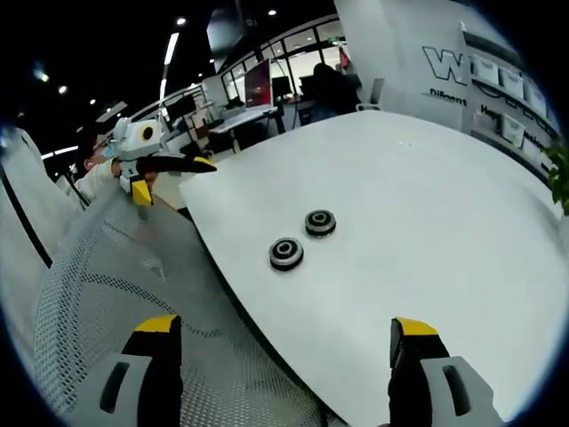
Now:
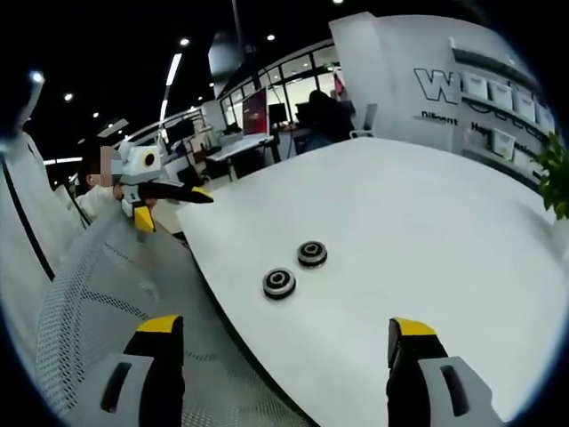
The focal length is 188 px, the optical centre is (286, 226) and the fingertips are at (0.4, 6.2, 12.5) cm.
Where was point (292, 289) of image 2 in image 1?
[299, 259]
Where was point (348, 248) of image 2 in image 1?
[354, 219]
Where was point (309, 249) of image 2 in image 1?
[317, 218]
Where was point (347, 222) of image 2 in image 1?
[355, 192]
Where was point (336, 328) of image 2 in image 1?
[345, 302]
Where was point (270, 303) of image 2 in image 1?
[277, 275]
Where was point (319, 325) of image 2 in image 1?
[327, 298]
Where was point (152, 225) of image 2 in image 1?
[150, 198]
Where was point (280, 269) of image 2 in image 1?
[287, 239]
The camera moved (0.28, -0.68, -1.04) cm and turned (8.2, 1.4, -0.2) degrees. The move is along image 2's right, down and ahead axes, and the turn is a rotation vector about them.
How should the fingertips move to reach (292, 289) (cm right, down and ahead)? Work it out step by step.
Match in image 1: (299, 259)
Lens distortion: small
Corrected for the turn = (299, 259) rotated by (-8.2, -1.4, 0.2) degrees = (295, 288)
Parallax in x = 295 - 292 = 3 px, too small to triangulate
Estimated depth: about 22.9 cm
Right of the camera: about 0.7 cm
Down from the camera: about 7.9 cm
Offset = (right, down, depth) - fingertips = (0.7, 7.9, 22.9) - (0.4, 6.2, 12.5) = (0.3, 1.7, 10.4) cm
Would closing now pinch that exact spot? no
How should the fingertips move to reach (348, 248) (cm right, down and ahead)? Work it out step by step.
Match in image 1: (354, 219)
Lens distortion: small
Corrected for the turn = (354, 219) rotated by (-8.2, -1.4, 0.2) degrees = (349, 246)
Parallax in y = 246 - 248 = -2 px, too small to triangulate
Estimated depth: about 27.9 cm
Right of the camera: about 9.5 cm
Down from the camera: about 3.4 cm
Offset = (right, down, depth) - fingertips = (9.5, 3.4, 27.9) - (0.4, 6.2, 12.5) = (9.1, -2.8, 15.4) cm
Would closing now pinch that exact spot? no
